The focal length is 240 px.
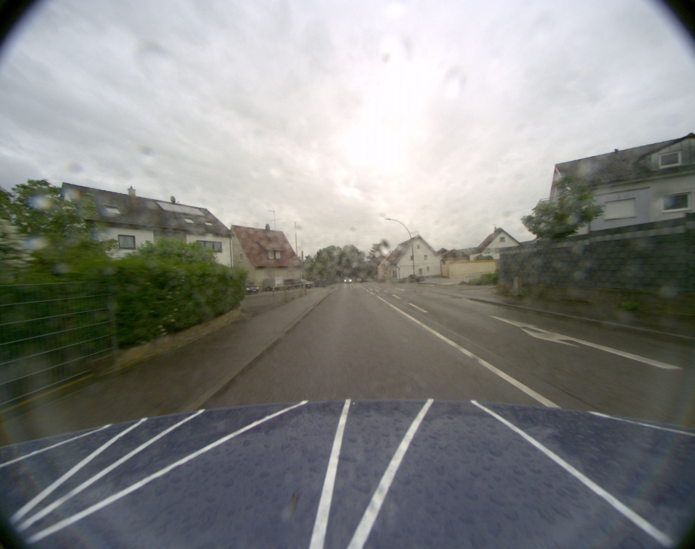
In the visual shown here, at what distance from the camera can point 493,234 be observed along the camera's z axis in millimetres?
61668

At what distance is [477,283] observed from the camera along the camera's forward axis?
1044 inches

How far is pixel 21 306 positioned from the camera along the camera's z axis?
3134mm

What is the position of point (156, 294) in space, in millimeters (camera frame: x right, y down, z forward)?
(-3447, 310, 4379)

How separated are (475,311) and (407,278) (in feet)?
130

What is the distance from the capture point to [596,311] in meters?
8.42

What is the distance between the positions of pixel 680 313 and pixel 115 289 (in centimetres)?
1253

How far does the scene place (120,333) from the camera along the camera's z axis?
12.3 ft

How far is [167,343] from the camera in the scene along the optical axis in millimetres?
4790

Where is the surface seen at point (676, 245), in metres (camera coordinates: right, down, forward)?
(8.76, -0.85, 6.52)

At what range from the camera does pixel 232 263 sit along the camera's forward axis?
3025cm

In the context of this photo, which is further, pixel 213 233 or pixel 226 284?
pixel 213 233

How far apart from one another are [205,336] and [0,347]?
331 centimetres

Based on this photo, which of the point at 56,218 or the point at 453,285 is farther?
the point at 453,285

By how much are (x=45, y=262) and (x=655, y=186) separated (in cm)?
2851

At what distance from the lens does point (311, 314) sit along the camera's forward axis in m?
10.5

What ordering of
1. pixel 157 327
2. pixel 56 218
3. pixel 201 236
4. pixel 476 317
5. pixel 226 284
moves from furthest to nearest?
pixel 201 236 → pixel 56 218 → pixel 476 317 → pixel 226 284 → pixel 157 327

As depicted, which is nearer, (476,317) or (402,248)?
(476,317)

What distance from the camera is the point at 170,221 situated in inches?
1008

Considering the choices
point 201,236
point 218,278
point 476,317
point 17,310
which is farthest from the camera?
point 201,236

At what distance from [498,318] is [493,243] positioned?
5575 cm

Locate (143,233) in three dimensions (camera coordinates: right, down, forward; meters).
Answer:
(-19.26, -4.10, 22.89)

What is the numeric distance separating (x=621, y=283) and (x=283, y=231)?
40913 mm
